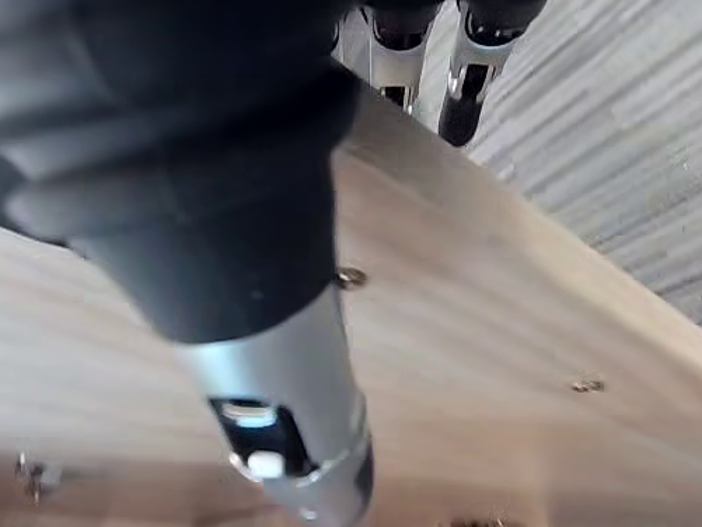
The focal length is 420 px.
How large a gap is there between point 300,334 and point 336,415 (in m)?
0.018

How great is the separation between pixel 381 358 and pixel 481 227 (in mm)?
62

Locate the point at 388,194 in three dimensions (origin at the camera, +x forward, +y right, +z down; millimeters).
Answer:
(80, 7, -13)

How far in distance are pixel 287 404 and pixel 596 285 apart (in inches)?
3.63

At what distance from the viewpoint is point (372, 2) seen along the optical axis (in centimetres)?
6.9

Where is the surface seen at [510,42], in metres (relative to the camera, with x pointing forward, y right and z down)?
(0.136, 0.051, -0.071)

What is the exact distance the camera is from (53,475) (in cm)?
31.7

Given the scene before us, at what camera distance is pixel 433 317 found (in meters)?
0.119

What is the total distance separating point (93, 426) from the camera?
0.220 metres

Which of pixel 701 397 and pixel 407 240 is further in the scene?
pixel 701 397

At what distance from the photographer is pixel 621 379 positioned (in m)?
0.141

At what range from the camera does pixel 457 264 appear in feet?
0.323

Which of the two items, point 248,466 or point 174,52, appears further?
point 248,466

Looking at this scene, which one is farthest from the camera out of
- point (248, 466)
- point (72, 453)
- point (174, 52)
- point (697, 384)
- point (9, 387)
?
point (72, 453)

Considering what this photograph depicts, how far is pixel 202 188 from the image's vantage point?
0.127 ft

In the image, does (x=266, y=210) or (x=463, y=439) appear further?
(x=463, y=439)

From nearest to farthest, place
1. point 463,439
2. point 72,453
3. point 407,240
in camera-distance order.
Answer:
point 407,240, point 463,439, point 72,453

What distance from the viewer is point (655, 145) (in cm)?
80.5

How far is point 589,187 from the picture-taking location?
2.895ft

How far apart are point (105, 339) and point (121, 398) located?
0.209 ft

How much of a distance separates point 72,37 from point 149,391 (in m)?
0.172

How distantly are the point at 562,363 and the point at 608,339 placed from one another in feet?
0.060

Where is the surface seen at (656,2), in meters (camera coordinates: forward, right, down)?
(0.921, 0.667, -0.572)
